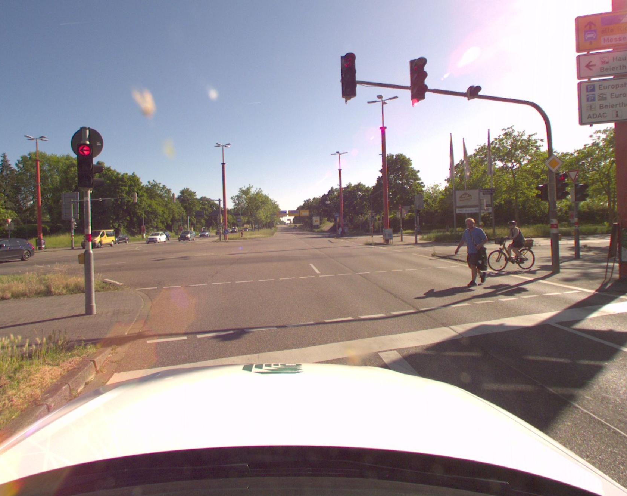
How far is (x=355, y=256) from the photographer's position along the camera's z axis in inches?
731

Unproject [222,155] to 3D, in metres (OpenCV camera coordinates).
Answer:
(-12.23, -12.08, 46.35)

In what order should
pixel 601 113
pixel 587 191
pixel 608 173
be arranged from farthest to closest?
pixel 608 173 → pixel 587 191 → pixel 601 113

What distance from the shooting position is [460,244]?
10.4m

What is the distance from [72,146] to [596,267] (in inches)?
621

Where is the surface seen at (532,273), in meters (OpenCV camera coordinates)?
(6.80, 0.75, 12.57)

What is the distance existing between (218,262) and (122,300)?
864 centimetres

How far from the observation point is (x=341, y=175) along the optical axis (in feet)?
182

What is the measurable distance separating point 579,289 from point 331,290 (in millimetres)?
5783

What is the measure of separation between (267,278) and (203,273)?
2679 mm

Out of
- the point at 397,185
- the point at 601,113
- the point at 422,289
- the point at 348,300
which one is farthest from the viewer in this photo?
the point at 397,185

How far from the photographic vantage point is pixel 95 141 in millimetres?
6363

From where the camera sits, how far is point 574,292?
29.8 ft

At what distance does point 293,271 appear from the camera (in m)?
12.8

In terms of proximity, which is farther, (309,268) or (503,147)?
(503,147)

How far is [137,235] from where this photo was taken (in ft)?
237

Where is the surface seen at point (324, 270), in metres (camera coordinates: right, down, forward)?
(0.30, 0.78, 13.25)

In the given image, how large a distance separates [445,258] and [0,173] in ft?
303

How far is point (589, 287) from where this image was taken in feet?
32.2

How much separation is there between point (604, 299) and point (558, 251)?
1341cm

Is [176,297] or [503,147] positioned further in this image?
[503,147]

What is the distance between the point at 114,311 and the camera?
262 inches

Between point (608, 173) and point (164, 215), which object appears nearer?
point (608, 173)
